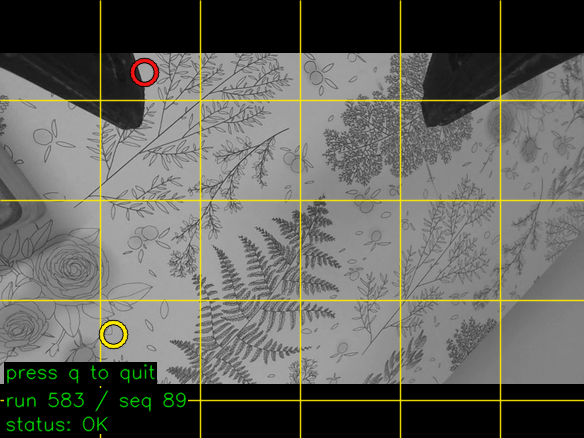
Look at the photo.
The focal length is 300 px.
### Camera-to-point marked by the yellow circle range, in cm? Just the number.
18.3

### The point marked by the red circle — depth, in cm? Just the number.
17.6

